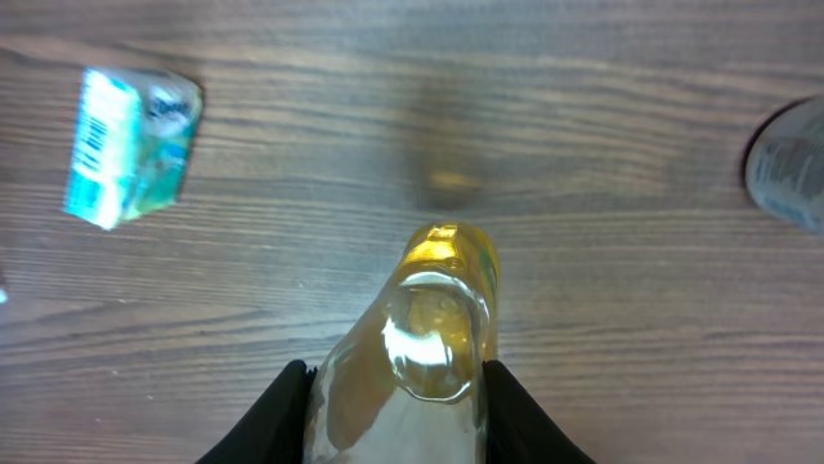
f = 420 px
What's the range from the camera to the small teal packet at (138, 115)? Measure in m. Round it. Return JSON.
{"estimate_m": 0.18}
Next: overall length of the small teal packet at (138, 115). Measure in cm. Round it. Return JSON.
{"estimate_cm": 7}
